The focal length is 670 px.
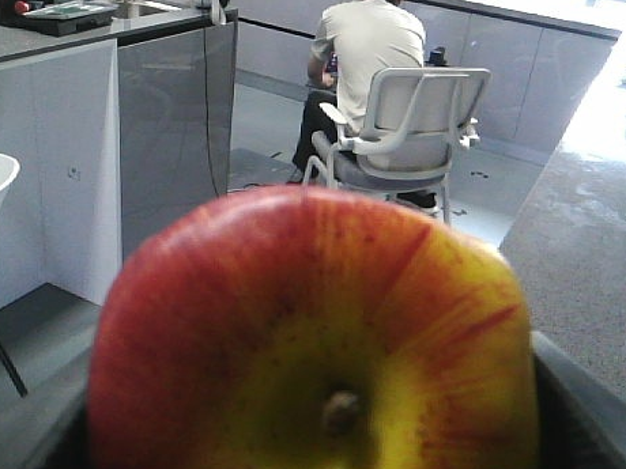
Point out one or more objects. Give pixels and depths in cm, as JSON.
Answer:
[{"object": "apple", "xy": [319, 390], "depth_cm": 9.5}]

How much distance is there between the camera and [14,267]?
7.236ft

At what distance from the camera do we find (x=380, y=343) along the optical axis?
0.309 ft

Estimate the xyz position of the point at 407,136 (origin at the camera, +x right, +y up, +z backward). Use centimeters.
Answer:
(32.3, 33.6, -228.2)

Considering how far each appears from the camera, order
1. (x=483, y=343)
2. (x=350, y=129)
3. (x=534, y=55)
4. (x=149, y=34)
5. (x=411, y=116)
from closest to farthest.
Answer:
(x=483, y=343) → (x=149, y=34) → (x=411, y=116) → (x=350, y=129) → (x=534, y=55)

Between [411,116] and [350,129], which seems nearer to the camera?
[411,116]

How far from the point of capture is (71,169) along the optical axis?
6.821ft

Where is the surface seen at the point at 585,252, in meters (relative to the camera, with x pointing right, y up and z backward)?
(0.490, -0.032, -1.206)

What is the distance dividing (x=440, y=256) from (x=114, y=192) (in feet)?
6.724

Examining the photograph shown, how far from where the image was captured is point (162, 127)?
2.149m

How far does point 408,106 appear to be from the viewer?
86.18 inches

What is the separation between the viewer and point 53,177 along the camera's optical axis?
83.97 inches

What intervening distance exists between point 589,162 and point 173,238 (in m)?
1.675

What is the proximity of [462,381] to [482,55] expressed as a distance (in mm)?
3953

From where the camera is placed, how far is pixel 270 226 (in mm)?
94

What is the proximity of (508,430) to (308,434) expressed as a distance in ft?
0.089

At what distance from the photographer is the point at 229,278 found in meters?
0.092

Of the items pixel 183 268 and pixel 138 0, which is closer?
pixel 183 268
